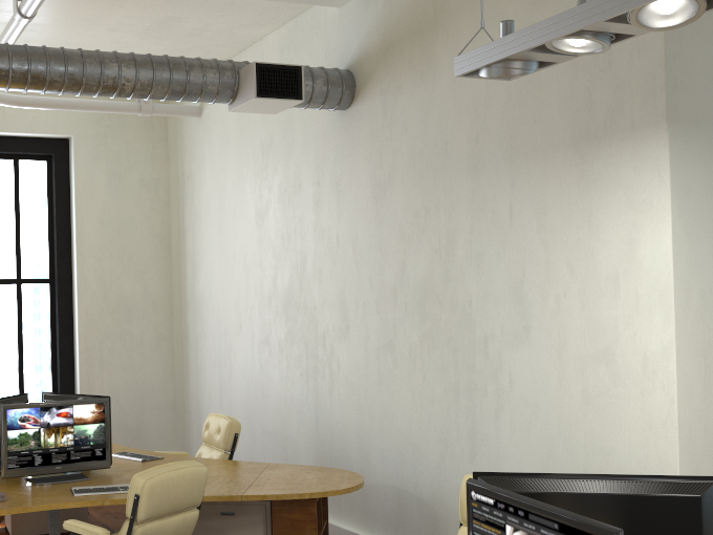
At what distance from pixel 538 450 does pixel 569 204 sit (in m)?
1.44

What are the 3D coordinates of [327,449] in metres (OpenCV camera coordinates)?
(-0.24, 1.51, 7.80)

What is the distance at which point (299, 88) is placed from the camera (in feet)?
22.6

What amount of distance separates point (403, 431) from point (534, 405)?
4.45ft

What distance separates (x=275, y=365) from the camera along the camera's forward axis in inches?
338

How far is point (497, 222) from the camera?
6.07m

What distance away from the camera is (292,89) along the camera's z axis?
273 inches

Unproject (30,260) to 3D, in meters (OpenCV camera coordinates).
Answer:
(-6.48, -0.16, 17.91)

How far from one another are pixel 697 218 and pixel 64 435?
4085 mm

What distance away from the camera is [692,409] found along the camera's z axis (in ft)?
16.5

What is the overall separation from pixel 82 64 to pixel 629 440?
4.14 m

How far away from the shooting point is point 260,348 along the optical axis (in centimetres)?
885

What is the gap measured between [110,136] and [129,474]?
5250mm

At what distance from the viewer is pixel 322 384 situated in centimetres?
787

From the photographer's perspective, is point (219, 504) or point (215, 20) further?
point (215, 20)

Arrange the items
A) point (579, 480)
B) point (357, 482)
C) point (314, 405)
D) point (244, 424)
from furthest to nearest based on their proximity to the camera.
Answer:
point (244, 424) > point (314, 405) > point (357, 482) > point (579, 480)

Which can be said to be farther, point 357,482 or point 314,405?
point 314,405

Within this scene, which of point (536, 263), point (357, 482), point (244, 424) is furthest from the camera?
point (244, 424)

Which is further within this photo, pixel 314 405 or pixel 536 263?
pixel 314 405

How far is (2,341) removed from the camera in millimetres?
17403

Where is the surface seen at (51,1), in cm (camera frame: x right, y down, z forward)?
(-243, -216, 727)

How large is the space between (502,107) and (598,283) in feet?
4.28

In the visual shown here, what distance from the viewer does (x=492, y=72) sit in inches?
162
